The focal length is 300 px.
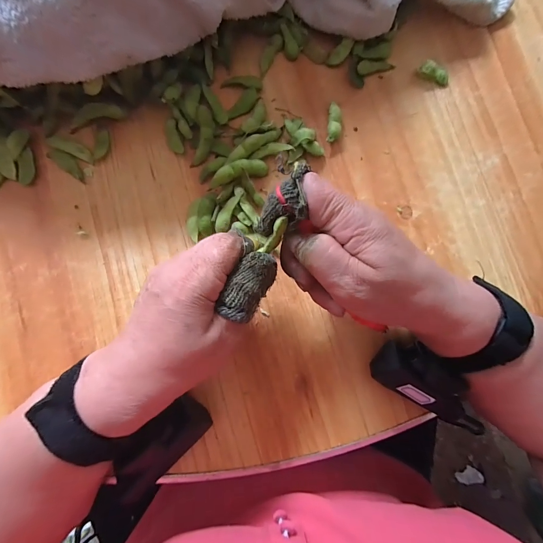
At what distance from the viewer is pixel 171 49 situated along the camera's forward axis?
233mm

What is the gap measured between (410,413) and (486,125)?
0.939ft

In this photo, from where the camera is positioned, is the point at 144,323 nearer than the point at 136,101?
Yes

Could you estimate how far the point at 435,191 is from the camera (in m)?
0.28

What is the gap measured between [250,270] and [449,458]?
1193 millimetres

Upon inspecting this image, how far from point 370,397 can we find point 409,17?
374 mm

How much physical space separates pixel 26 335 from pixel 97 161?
153 mm

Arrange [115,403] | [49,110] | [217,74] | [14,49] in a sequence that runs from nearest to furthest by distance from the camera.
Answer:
[115,403], [14,49], [49,110], [217,74]

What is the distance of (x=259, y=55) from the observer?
0.28 m

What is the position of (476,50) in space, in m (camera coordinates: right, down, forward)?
(0.210, -0.227, 0.307)

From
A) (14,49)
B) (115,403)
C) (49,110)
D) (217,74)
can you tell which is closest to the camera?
(115,403)

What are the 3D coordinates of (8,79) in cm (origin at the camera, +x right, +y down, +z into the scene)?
(-17.9, -13.1, 20.4)

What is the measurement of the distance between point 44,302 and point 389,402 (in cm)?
29.7

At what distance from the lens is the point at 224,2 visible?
0.749ft

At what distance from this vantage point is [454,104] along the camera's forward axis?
299 mm

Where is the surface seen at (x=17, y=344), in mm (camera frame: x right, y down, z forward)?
(-198, 57, 233)

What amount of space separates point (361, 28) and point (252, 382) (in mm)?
325

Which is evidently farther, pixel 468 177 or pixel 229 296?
pixel 468 177

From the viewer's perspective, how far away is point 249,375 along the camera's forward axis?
0.25 meters

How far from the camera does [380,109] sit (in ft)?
0.95

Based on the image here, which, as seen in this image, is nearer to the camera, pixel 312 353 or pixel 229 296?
pixel 229 296

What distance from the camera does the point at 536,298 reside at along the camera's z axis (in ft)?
0.91

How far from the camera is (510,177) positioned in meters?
0.29
